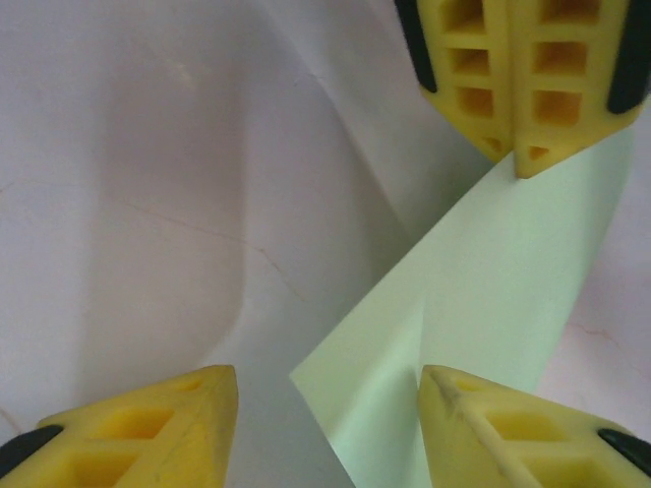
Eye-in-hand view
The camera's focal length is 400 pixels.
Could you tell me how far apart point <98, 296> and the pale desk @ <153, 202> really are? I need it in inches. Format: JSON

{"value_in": 1.1}

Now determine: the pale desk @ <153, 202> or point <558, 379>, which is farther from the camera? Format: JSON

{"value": "point <558, 379>"}

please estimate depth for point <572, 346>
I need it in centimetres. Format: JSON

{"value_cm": 17.2}

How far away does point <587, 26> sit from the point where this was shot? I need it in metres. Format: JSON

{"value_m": 0.070}

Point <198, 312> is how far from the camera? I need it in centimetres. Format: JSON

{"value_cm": 10.3}

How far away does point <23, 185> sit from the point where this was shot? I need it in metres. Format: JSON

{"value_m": 0.092}

